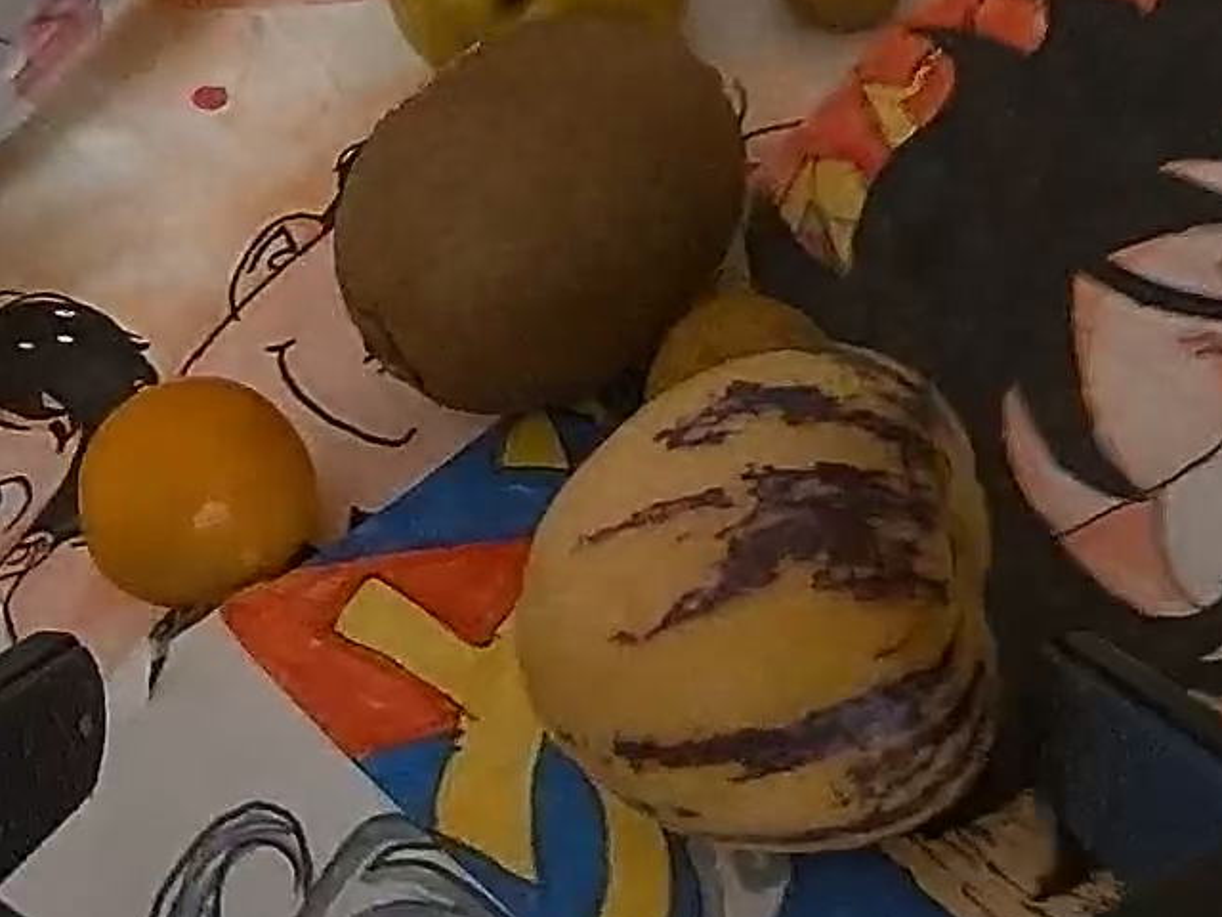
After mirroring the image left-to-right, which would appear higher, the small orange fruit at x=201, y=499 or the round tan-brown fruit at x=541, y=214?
the round tan-brown fruit

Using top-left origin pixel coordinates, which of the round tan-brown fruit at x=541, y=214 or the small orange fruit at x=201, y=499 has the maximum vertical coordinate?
the small orange fruit

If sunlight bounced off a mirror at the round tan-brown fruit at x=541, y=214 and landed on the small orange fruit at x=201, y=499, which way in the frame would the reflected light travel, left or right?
left

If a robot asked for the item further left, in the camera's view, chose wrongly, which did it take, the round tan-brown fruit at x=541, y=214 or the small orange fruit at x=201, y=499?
the round tan-brown fruit

